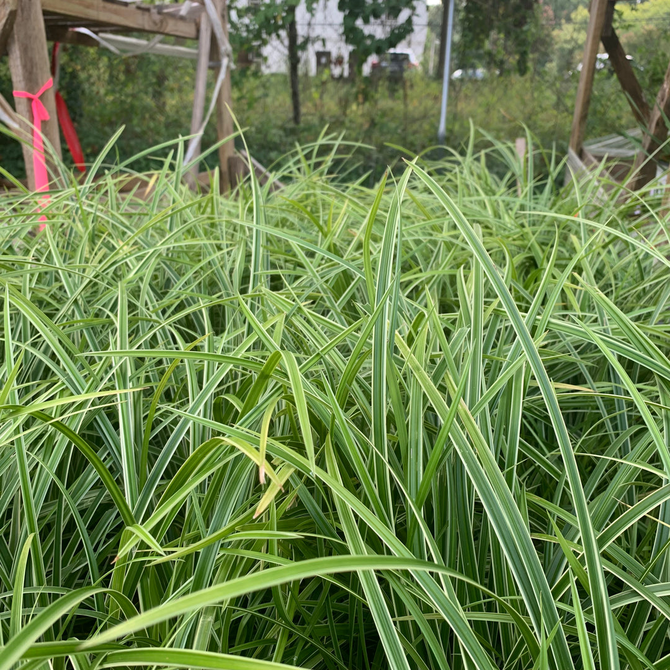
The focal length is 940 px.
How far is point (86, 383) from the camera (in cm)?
194.0
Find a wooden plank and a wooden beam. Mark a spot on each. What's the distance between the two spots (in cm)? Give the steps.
Wooden plank: at (200, 86), depth: about 391.8 cm
Wooden beam: at (626, 77), depth: about 377.1 cm
Gap in the image plane: about 173.9 cm
Depth gap = 391.8 - 377.1 = 14.7 cm
Distance = sqrt(gap in the image plane^2 + depth gap^2) = sqrt(173.9^2 + 14.7^2) = 174.5 cm
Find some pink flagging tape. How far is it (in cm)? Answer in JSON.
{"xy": [38, 140], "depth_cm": 256.0}
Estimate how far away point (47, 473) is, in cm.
187.2
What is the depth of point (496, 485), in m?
1.777
